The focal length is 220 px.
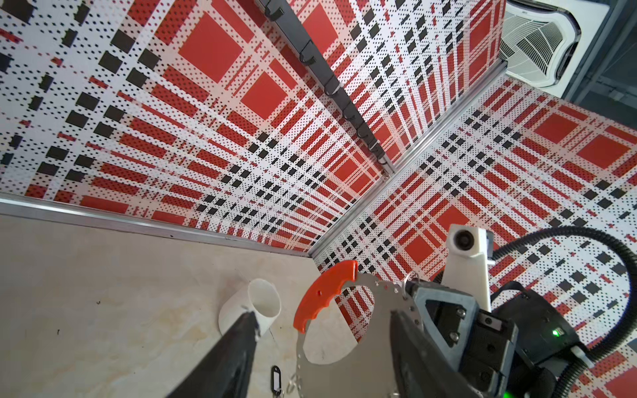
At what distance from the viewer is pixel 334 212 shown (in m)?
0.875

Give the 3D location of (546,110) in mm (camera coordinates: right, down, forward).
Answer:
(674, -245, 676)

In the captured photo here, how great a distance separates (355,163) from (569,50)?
2277 mm

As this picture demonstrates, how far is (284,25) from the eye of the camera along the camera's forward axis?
1.110 ft

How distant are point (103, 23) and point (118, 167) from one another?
221 millimetres

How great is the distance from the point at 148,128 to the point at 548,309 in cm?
60.9

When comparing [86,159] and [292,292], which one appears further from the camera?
[292,292]

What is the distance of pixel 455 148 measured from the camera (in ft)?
2.576

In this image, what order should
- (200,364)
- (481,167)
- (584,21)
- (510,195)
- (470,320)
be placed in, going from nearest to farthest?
(200,364)
(470,320)
(510,195)
(481,167)
(584,21)

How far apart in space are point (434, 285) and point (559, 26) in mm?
2561

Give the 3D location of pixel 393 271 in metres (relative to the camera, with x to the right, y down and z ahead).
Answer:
(0.247, 0.245, 0.788)

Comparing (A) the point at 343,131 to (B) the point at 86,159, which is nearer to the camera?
(B) the point at 86,159

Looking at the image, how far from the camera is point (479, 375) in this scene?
18.9 cm

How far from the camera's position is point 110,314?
0.316 m

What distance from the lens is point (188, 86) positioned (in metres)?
0.374

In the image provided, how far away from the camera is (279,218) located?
740 mm

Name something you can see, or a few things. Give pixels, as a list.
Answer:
- keyring (276,380)

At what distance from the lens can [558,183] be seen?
0.618 meters
